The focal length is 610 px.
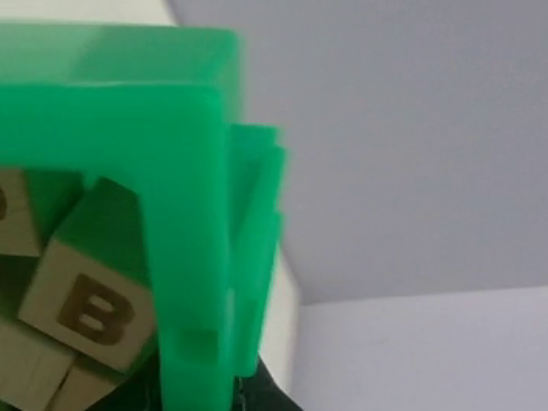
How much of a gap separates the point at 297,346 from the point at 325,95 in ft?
1.121

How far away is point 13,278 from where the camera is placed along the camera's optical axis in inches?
6.04

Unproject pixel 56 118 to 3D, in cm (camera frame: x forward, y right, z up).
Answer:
(7.5, -2.7, 1.1)

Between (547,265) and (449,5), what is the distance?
0.347 m

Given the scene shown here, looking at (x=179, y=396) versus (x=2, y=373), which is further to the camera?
(x=2, y=373)

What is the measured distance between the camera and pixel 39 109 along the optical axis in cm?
7.5

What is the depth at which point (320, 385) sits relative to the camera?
724 millimetres

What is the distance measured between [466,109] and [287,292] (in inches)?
11.72

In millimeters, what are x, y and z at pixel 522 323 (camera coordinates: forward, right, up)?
(702, 282, -135)

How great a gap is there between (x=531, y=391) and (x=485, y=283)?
0.462ft

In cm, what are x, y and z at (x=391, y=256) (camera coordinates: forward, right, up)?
(72.3, 13.7, -6.1)

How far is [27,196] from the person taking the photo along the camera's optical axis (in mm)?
132

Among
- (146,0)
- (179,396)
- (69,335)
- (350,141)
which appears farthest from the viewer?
(350,141)

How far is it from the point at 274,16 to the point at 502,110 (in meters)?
0.218

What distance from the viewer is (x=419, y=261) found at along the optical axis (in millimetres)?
724

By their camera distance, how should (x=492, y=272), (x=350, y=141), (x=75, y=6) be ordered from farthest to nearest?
(x=492, y=272) → (x=350, y=141) → (x=75, y=6)

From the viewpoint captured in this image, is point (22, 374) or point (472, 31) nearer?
point (22, 374)

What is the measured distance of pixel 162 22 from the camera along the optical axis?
50.7 centimetres

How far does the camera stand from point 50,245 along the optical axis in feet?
0.446

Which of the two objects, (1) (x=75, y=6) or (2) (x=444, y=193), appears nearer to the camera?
(1) (x=75, y=6)

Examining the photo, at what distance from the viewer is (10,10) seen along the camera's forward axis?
12.74 inches

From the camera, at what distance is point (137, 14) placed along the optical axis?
0.466 m
